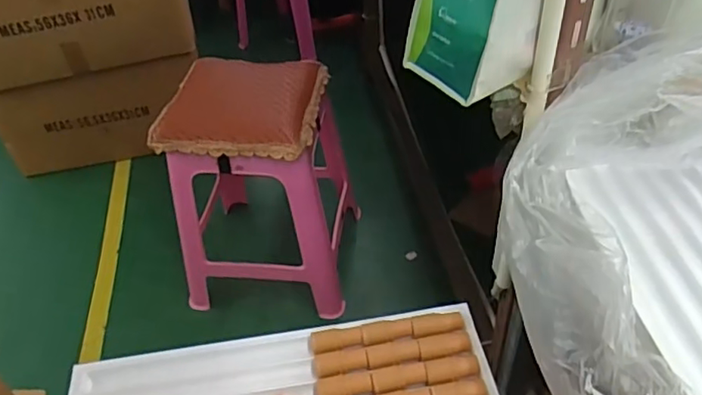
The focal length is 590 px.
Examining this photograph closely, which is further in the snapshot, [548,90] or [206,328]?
[206,328]

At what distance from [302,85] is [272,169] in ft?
0.630

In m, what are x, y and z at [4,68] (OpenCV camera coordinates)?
(-0.852, -0.317, 1.462)

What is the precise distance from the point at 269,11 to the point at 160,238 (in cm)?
102.1

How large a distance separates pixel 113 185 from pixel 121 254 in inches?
10.97

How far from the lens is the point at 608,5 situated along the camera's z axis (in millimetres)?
679

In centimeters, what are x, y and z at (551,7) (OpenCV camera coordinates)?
(19.9, -18.9, 59.0)

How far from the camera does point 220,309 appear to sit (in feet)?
4.505

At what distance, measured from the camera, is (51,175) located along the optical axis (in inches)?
69.47

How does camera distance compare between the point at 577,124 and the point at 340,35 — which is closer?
the point at 577,124

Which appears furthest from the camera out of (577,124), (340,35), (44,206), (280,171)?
(340,35)

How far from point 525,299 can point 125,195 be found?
1.416m

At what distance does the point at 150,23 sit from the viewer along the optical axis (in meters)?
1.491

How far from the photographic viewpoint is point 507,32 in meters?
0.569

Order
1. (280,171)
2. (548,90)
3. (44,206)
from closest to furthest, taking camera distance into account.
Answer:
(548,90) < (280,171) < (44,206)

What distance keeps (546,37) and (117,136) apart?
1386mm

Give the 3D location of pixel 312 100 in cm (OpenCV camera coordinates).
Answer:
(-7.5, -18.8, 114.9)

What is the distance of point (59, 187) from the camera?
5.664ft

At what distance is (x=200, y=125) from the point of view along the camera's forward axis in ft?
3.621

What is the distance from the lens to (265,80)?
119.9 cm

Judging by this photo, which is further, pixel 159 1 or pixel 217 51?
pixel 217 51

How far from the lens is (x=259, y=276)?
4.208 ft

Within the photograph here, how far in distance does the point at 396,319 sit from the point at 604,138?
296 mm
